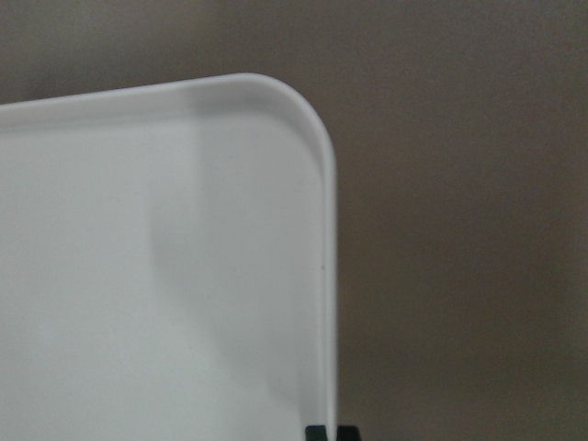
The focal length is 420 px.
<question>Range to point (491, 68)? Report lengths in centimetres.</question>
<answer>19.8</answer>
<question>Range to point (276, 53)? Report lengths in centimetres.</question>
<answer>23.3</answer>
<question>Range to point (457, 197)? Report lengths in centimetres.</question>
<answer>20.9</answer>
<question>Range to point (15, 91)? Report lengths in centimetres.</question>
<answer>30.3</answer>
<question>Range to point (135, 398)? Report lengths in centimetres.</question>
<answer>20.3</answer>
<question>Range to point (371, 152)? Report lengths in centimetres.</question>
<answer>22.0</answer>
